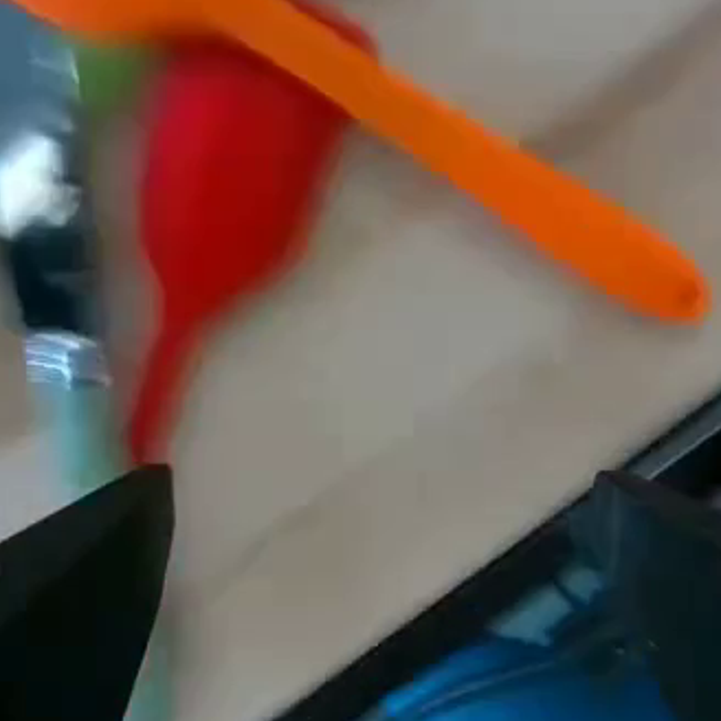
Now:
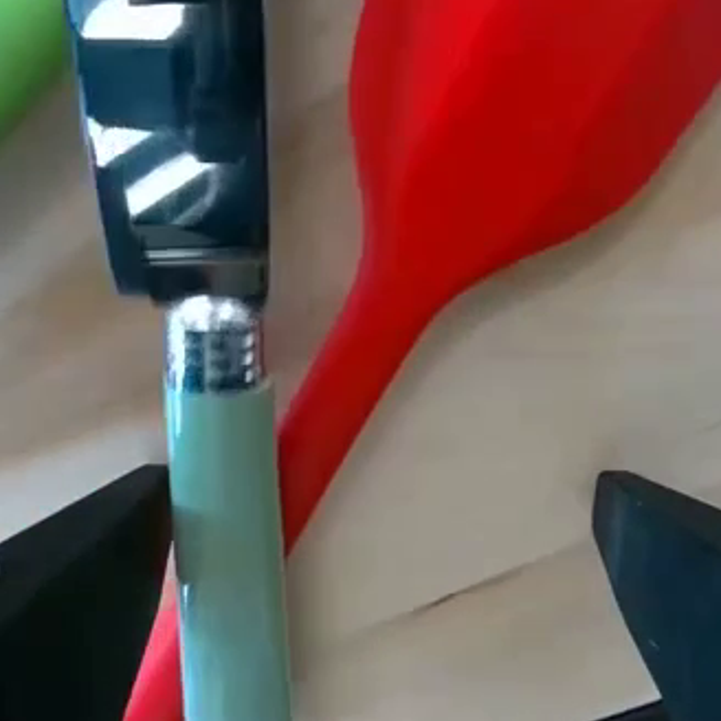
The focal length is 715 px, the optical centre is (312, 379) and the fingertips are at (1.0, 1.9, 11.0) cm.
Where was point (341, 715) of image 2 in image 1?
[198, 663]
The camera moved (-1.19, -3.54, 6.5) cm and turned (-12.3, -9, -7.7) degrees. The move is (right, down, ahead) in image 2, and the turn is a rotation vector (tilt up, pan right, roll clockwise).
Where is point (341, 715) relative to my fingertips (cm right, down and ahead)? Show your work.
Same point in image 1: (198, 663)
Lens distortion: small
Without the rotation = (198, 663) rotated by (12.3, 9, 7.7) degrees = (290, 485)
Shift in y = 485 - 715 = -230 px
Pixels from centre = 485 - 379 = 106 px
Depth = (focal length × move down - pixels from centre × move ahead) / shift = (715 × (-3.54) - 106 × 6.5) / (-230) = (-2531.1 - 689) / (-230) = -3220.1 / (-230) = 14.0 cm
Right of the camera = (x - centre x) × depth / focal length = (341 - 312) × 14.0 / 715 = 0.6 cm
Down from the camera = (y - centre y) × depth / focal length = (715 - 379) × 14.0 / 715 = 6.6 cm
From the fingertips = (right, down, depth) - fingertips = (0.6, 6.6, 14.0) - (1.0, 1.9, 11.0) = (-0.4, 4.7, 3.0) cm
Between the fingers? no
